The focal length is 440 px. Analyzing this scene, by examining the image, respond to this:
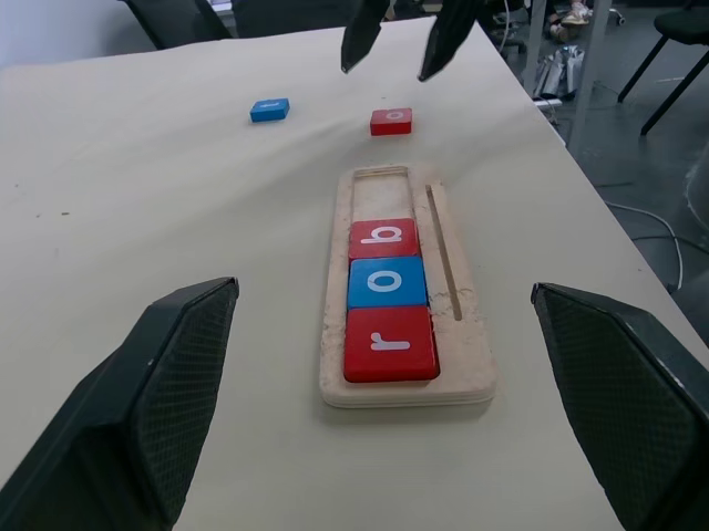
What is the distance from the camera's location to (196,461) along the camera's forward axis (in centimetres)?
8.0

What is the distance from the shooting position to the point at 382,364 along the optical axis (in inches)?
6.50

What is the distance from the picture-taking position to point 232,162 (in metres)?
0.347

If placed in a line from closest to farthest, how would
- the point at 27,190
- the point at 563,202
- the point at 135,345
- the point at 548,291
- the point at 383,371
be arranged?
1. the point at 135,345
2. the point at 548,291
3. the point at 383,371
4. the point at 563,202
5. the point at 27,190

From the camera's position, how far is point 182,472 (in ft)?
0.236

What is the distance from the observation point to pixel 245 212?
0.287 metres

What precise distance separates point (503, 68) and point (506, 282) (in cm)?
30.2

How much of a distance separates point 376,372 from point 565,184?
0.185m

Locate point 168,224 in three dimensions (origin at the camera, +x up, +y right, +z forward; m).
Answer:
(0.030, -0.123, 0.287)

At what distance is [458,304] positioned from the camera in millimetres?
189

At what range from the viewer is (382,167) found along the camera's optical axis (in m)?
0.292

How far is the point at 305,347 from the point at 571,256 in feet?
0.458

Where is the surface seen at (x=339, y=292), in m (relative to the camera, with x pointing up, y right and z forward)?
(-0.011, -0.007, 0.203)

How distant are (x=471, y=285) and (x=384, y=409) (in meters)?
0.068

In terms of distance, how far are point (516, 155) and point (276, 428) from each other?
9.58 inches

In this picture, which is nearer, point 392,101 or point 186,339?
point 186,339

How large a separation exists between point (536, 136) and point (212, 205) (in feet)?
0.785

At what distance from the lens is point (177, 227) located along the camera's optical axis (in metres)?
0.282

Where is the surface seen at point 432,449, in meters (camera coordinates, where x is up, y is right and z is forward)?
(-0.064, 0.027, 0.154)

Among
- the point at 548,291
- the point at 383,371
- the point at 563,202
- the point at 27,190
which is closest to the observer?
the point at 548,291

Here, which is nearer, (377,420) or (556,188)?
(377,420)

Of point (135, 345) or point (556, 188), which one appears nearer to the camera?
point (135, 345)

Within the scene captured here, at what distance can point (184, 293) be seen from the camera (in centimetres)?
8.4
